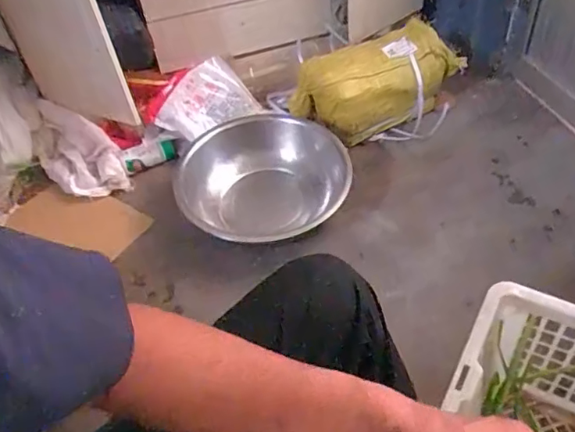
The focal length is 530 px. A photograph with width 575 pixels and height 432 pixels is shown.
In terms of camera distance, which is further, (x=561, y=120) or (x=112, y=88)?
(x=561, y=120)

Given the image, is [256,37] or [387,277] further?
[256,37]

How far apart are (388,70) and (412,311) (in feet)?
1.936

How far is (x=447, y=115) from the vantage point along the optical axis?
1344 mm

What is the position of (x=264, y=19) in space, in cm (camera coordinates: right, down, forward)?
(-5.7, -49.6, 134.3)

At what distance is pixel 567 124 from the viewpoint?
52.31 inches

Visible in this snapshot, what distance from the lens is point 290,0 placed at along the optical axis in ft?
4.393

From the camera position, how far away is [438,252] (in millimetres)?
1076

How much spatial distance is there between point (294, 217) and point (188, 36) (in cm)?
53.7

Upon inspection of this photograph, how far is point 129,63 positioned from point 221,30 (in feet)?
0.814

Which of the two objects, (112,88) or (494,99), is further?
(494,99)

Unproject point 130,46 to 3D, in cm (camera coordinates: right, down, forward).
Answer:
(-37.8, -41.1, 130.9)

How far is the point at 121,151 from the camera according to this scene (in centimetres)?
126.1

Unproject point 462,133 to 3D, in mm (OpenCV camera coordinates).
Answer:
(452, -213, 1333)

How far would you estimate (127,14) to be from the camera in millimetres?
1220

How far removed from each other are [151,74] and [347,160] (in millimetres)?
522

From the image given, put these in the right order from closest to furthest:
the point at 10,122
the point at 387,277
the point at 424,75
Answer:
the point at 387,277 → the point at 10,122 → the point at 424,75

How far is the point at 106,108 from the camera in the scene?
4.131ft

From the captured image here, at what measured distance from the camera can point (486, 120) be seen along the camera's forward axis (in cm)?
137.6

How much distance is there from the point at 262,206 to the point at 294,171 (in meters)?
0.107

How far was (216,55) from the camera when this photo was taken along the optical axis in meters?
1.336

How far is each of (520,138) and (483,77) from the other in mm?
256

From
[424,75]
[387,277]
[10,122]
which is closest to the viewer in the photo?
[387,277]
